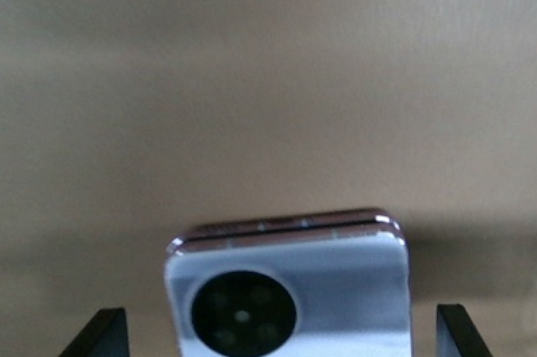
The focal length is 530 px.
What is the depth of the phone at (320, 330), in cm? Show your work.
Physical span: about 7.6 cm
Edge pixels: (177, 337), (410, 326)
Span in the image = sqrt((410 - 177)^2 + (337 - 326)^2) = 233 px
Distance = focal length * physical span / span in the image = 530 * 7.6 / 233 = 17.3 cm
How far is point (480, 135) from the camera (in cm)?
16.5
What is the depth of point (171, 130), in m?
0.162
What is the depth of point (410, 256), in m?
0.177
